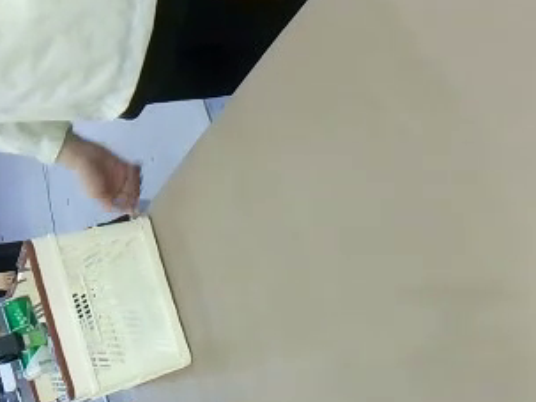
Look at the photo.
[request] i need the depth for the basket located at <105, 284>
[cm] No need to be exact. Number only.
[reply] 97
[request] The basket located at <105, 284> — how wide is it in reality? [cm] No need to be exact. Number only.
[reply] 19
